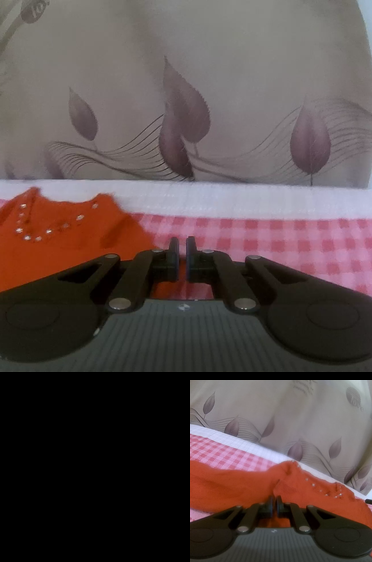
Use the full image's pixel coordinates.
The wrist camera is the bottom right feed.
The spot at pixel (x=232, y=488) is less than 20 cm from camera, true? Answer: yes
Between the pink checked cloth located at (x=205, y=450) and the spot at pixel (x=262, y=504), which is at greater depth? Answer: It would be the pink checked cloth located at (x=205, y=450).
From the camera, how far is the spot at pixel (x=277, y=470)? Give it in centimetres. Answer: 21.1 cm, roughly.
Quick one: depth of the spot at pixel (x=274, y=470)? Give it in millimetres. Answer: Its depth is about 206 mm.
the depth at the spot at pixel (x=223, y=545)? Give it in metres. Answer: 0.038 m.
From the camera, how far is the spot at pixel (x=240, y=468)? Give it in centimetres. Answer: About 19.7 cm from the camera.
